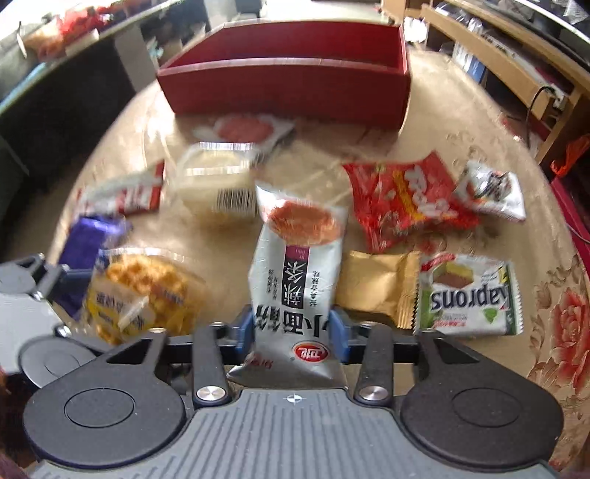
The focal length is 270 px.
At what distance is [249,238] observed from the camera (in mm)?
209

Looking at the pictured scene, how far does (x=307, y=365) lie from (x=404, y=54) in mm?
284

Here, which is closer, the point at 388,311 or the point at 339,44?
the point at 388,311

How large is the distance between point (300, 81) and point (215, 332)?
0.230 m

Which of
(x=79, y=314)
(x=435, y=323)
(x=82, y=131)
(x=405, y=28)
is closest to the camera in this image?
(x=435, y=323)

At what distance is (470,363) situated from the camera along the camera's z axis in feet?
0.212

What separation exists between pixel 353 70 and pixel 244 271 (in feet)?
0.631

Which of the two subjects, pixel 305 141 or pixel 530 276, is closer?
pixel 530 276

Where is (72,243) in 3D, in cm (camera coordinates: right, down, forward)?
(-21.9, 0.2, 20.7)

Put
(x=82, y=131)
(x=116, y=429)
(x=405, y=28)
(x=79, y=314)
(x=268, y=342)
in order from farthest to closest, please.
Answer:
1. (x=405, y=28)
2. (x=82, y=131)
3. (x=79, y=314)
4. (x=268, y=342)
5. (x=116, y=429)

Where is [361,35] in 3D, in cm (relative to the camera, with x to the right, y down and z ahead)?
(9.3, -29.0, 30.3)

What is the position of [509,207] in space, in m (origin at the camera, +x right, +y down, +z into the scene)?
(0.177, -0.029, 0.177)

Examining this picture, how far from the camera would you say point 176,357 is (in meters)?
0.081

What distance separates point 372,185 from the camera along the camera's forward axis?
0.649 ft

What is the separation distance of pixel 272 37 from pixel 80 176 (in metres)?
0.342

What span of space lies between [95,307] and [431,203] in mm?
262

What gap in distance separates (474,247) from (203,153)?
227 mm

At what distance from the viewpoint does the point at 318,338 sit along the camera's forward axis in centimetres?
11.7

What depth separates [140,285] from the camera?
0.161m

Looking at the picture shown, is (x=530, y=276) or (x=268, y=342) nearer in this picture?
(x=268, y=342)

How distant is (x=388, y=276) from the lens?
0.173m

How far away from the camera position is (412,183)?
0.199 metres

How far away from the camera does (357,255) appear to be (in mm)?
182
